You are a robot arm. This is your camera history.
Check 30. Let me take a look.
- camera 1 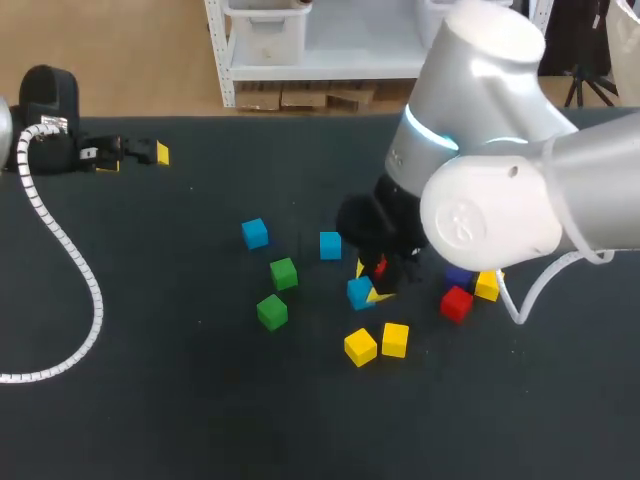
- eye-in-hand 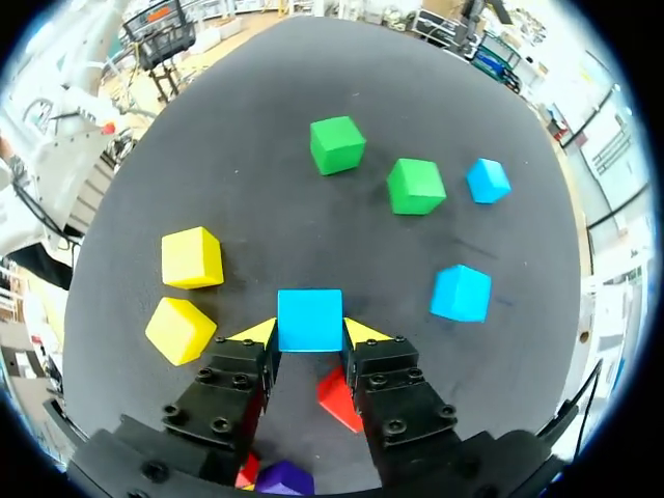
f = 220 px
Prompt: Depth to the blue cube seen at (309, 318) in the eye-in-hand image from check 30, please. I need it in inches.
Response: 3.9 in

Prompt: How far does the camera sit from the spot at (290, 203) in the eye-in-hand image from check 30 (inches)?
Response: 6.0 in

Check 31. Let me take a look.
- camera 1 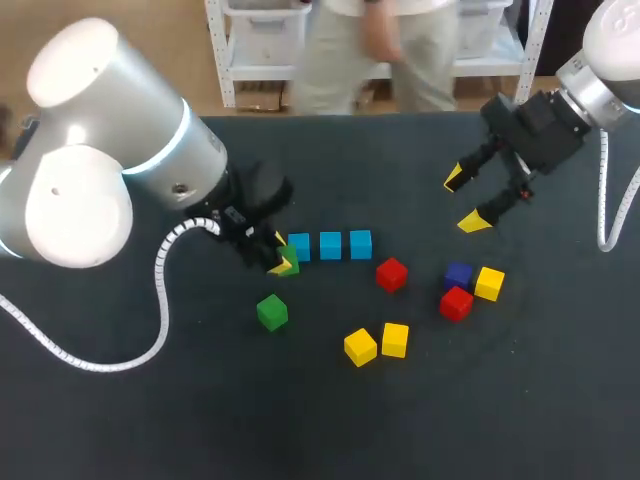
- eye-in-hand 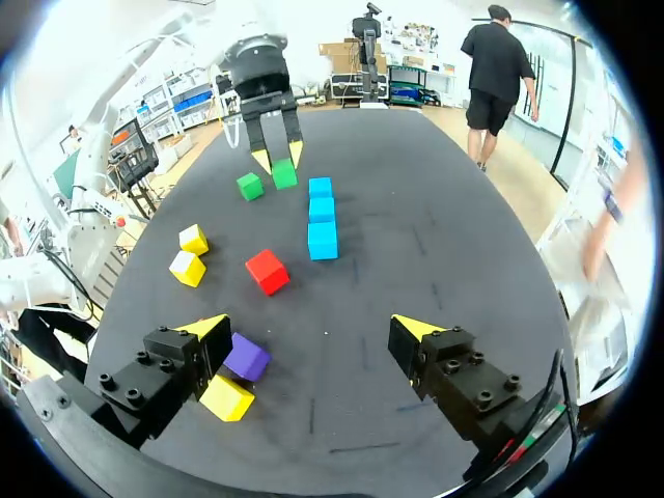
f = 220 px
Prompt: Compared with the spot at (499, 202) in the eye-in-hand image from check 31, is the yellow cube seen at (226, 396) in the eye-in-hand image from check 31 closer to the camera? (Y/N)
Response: Y

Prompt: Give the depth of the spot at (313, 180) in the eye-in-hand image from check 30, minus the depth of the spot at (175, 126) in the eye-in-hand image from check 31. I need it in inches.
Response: -124.9 in

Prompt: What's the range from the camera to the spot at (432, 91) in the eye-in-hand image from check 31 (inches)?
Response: 117.8 in

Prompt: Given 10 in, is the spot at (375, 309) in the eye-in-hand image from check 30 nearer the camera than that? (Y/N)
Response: Y

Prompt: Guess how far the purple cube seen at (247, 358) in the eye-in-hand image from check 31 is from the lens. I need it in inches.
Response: 5.9 in

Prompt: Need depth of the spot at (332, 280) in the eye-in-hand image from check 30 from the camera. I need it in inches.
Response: 5.4 in

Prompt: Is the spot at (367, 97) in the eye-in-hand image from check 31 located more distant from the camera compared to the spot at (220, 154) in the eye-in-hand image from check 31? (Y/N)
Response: Y

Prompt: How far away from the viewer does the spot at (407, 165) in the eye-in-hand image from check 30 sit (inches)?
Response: 5.2 in

